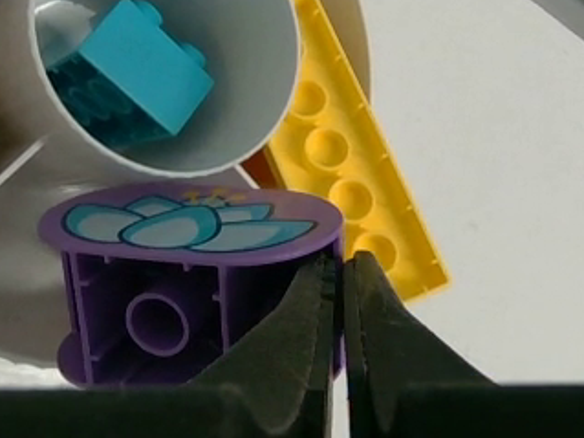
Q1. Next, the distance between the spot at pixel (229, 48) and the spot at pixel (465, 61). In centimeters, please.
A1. around 22.2 centimetres

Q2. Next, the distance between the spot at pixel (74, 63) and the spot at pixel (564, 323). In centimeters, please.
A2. around 34.5 centimetres

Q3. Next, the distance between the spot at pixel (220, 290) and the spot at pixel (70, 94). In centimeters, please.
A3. around 8.1 centimetres

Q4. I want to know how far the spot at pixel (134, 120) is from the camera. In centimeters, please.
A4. around 18.3 centimetres

